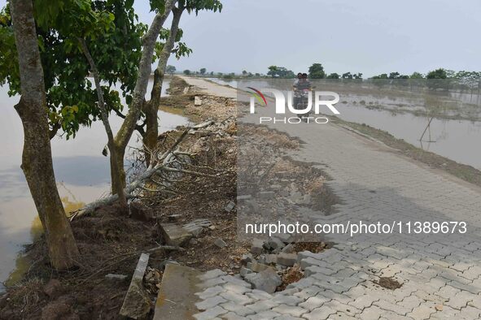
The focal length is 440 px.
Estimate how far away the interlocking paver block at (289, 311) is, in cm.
340.0
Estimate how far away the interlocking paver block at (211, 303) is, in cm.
348.8
